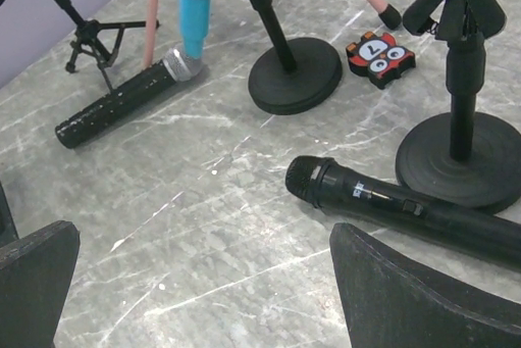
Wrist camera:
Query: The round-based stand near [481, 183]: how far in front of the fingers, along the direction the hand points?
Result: about 15.5 cm
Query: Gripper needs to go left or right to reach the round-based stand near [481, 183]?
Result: right
